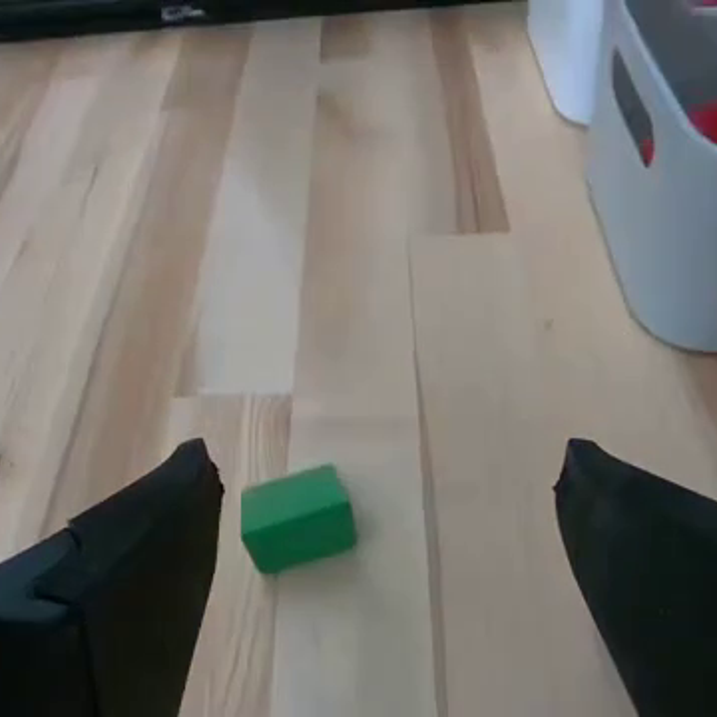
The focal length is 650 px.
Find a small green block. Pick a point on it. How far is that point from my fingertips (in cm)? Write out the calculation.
Where the fingertips would meet: pixel (386, 477), depth ~ 11.0 cm
Small green block: pixel (297, 516), depth ~ 17.8 cm
Ahead = object depth - fingertip depth = 17.8 - 11.0 = 6.8 cm
Right of the fingertips ~ -1.8 cm
Down from the fingertips ~ 2.3 cm
Total distance = sqrt(ahead**2 + right**2 + down**2) = sqrt(6.8**2 + (-1.8)**2 + 2.3**2) = 7.4 cm
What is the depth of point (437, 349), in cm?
23.8
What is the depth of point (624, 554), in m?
0.085
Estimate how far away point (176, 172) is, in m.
0.322
